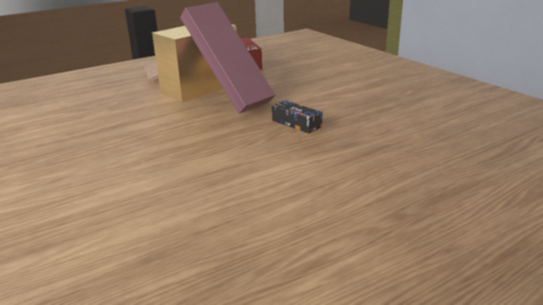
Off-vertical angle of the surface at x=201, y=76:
0°
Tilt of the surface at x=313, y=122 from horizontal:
90°
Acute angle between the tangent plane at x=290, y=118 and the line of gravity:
0°
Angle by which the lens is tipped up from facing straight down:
63°
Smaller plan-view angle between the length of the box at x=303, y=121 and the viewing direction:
45°
